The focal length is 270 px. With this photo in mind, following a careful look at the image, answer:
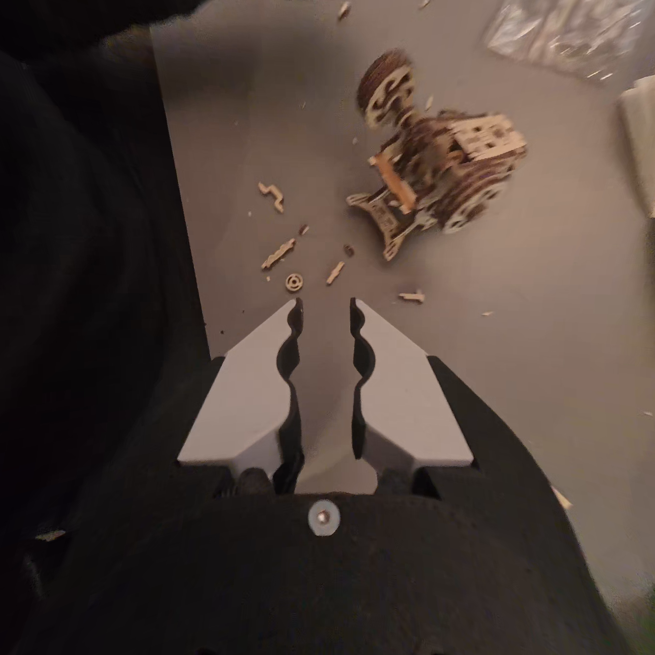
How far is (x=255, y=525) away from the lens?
0.048 metres

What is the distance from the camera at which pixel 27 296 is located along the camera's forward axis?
0.421 feet

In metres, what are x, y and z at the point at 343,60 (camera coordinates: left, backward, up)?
(-0.013, -0.226, 0.220)

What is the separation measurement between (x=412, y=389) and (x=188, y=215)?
235 mm

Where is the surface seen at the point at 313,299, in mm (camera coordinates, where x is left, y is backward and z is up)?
(10, -207, 21)

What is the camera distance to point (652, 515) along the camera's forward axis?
0.520 feet

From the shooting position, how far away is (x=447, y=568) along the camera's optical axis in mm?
44

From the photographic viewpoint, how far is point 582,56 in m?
0.188

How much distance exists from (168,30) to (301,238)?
0.822 ft

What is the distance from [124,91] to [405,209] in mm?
299

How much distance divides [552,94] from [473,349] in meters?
0.191

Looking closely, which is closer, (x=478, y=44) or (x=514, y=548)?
(x=514, y=548)

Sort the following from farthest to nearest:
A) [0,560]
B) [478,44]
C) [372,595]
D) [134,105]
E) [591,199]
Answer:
[134,105], [478,44], [591,199], [0,560], [372,595]

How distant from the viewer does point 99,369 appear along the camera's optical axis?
16.9 centimetres

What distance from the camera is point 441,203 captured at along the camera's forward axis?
131 millimetres

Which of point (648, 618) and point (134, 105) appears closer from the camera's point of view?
point (648, 618)

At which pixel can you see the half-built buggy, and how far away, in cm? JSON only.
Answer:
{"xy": [439, 166], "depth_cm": 13.6}

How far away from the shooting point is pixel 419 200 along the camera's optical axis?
15.2 centimetres
